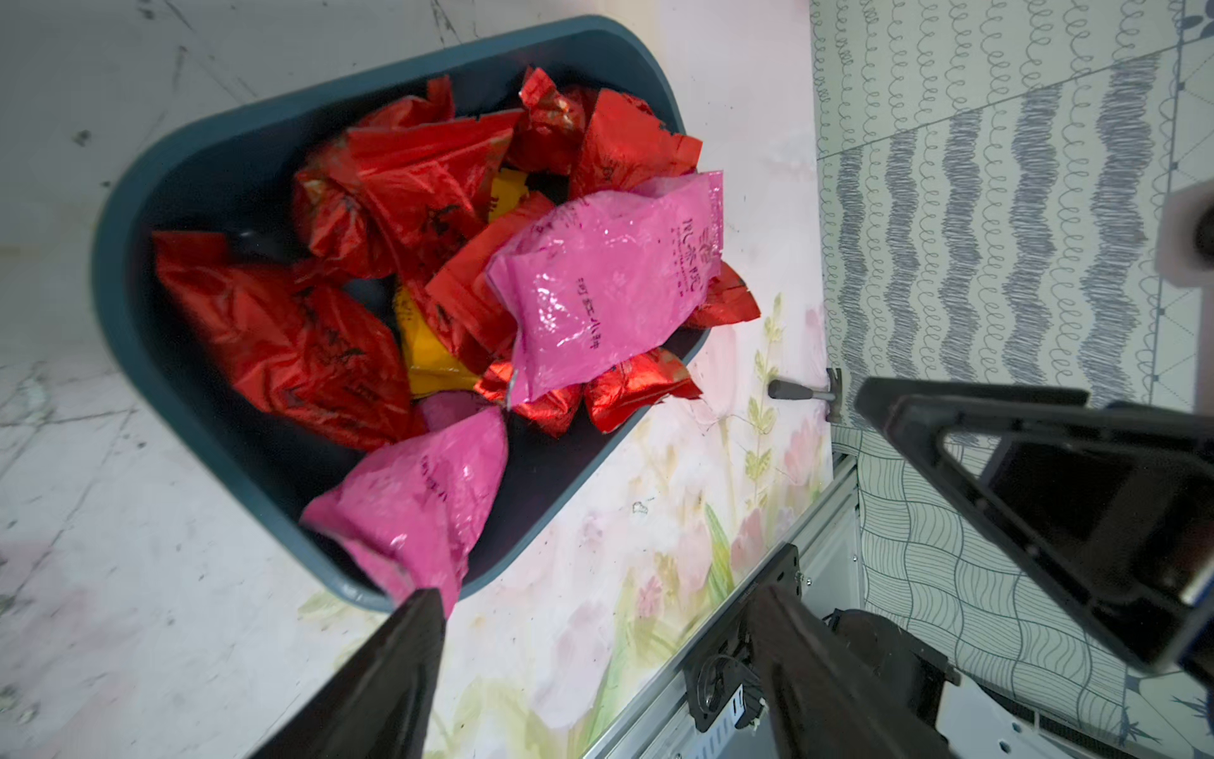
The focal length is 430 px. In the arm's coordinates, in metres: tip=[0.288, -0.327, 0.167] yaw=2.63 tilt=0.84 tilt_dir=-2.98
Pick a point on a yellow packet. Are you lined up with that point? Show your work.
Yellow packet: pixel (426, 354)
Spot straight below the gripper: (461, 524)
Error right in the image ~ 0.001 m
Error up in the image ~ 0.058 m
Image right, in the arm's axes = (cos(yaw), sin(yaw)) = (cos(2.63), sin(2.63)) = (-0.872, 0.490)
Image up, in the arm's axes = (-sin(yaw), cos(yaw)) = (-0.490, -0.872)
Move = error right * image right + error up * image up = 0.001 * (-0.872, 0.490) + 0.058 * (-0.490, -0.872) = (-0.029, -0.050) m
Target = tip + move = (0.288, -0.327) + (-0.029, -0.050) = (0.259, -0.377) m
Distance to move = sqrt((-0.029)**2 + (-0.050)**2) = 0.058 m
Lined up (within 0.02 m)? 0.058 >= 0.02, so no
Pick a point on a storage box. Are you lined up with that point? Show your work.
Storage box: pixel (197, 165)
Spot straight below the gripper: (461, 524)
Error right in the image ~ -0.069 m
Error up in the image ~ 0.102 m
Image right, in the arm's axes = (cos(yaw), sin(yaw)) = (cos(2.63), sin(2.63)) = (-0.872, 0.490)
Image up, in the arm's axes = (-sin(yaw), cos(yaw)) = (-0.490, -0.872)
Move = error right * image right + error up * image up = -0.069 * (-0.872, 0.490) + 0.102 * (-0.490, -0.872) = (0.010, -0.123) m
Target = tip + move = (0.288, -0.327) + (0.010, -0.123) = (0.298, -0.450) m
Distance to move = sqrt(0.010**2 + (-0.123)**2) = 0.123 m
Lined up (within 0.02 m)? 0.123 >= 0.02, so no
